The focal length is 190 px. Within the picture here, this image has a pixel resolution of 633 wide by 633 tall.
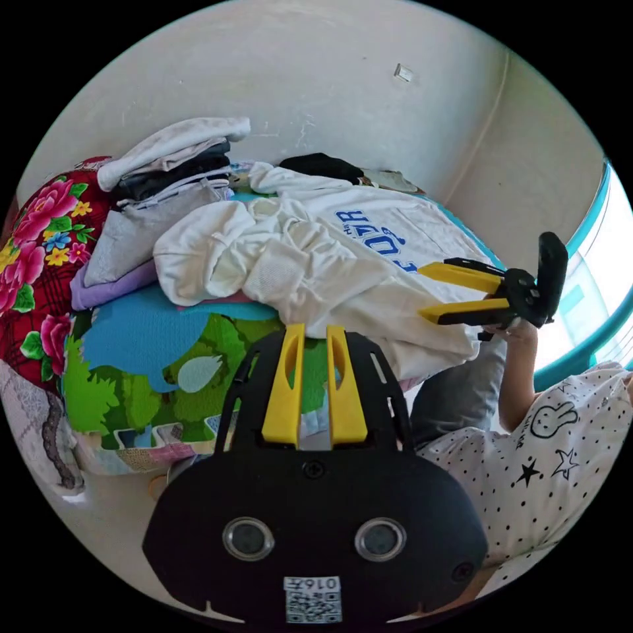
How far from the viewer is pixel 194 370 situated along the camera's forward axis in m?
0.208

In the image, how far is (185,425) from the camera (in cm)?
17.3

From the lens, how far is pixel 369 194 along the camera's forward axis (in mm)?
553

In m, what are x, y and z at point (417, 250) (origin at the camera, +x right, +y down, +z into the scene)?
(0.246, -0.180, 0.410)

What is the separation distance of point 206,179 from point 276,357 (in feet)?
1.807

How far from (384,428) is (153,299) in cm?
36.6

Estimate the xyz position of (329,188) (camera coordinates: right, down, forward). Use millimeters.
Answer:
(31, -422, 499)

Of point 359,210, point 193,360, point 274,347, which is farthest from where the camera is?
point 359,210

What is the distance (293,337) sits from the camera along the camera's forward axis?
0.107 metres

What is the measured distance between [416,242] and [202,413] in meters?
0.565

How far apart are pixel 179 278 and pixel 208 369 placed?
0.142m

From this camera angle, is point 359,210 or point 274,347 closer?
point 274,347

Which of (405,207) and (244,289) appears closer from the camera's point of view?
(244,289)

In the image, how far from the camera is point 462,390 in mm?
414

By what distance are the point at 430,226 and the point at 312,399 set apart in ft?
2.071

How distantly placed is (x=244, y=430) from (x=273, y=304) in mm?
204

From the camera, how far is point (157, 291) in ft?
0.817

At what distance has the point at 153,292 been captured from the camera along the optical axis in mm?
247

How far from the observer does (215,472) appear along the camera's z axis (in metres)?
0.041

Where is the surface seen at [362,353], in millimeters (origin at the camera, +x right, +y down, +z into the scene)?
(22, 17, 95)

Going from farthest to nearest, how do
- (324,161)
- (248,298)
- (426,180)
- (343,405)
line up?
(426,180) → (324,161) → (248,298) → (343,405)

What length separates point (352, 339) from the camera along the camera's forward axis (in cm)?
10.5
